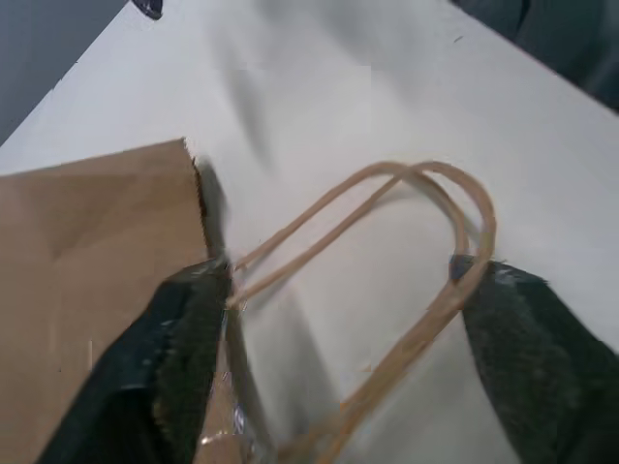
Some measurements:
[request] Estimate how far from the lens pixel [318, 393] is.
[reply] 11cm.
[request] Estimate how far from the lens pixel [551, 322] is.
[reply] 7cm.
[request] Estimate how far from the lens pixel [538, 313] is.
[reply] 7cm.
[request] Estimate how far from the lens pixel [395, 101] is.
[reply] 15cm.
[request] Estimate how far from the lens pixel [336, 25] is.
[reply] 20cm.
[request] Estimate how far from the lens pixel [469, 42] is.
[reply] 14cm.
